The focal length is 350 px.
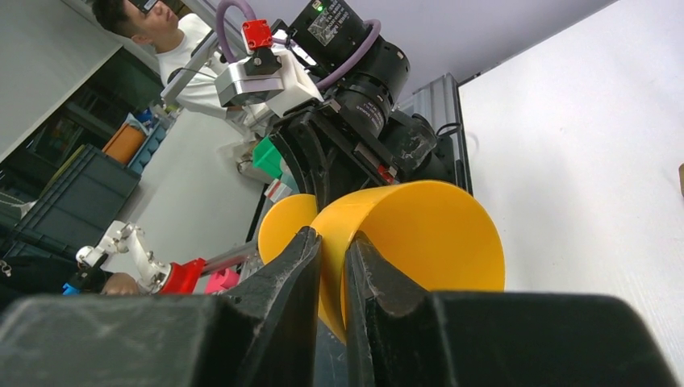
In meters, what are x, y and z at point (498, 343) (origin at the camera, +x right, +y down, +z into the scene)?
(0.014, 0.014, 0.031)

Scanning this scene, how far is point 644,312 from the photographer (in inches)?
12.25

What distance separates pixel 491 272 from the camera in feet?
0.50

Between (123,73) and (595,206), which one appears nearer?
(595,206)

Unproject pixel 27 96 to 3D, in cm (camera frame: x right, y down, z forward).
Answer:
(-197.7, -60.6, 217.8)

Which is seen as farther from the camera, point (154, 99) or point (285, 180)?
point (154, 99)

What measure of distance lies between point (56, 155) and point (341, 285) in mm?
2886

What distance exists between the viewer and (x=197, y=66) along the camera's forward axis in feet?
2.85

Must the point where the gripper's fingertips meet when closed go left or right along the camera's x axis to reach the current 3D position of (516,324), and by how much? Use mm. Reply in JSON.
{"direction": "right", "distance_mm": 19}

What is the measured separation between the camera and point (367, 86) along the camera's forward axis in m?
0.30

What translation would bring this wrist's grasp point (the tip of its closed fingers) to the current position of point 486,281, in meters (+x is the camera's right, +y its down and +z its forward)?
(0.068, 0.021, 0.004)

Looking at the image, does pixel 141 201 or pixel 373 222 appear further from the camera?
pixel 141 201

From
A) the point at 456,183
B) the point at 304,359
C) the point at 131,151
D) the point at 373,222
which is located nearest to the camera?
the point at 304,359

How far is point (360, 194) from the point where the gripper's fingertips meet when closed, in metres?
0.02

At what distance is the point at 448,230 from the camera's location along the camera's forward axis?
16.1 cm

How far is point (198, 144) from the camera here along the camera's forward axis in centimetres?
270.6

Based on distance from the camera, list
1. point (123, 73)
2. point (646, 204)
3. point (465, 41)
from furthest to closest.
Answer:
1. point (123, 73)
2. point (465, 41)
3. point (646, 204)

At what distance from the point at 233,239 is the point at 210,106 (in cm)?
133.4

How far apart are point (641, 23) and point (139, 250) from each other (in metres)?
1.05

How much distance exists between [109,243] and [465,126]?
2.711 ft

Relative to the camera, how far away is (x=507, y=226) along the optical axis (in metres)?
0.45

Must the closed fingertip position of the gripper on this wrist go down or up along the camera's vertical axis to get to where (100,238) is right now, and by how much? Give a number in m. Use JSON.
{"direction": "down", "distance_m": 0.237}

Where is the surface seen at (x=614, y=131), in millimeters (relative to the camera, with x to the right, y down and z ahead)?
(339, -74, 423)

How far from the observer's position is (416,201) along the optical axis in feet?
0.52

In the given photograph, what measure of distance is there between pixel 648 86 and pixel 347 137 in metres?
0.41

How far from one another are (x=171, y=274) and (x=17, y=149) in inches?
78.60

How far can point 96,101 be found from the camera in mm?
2570
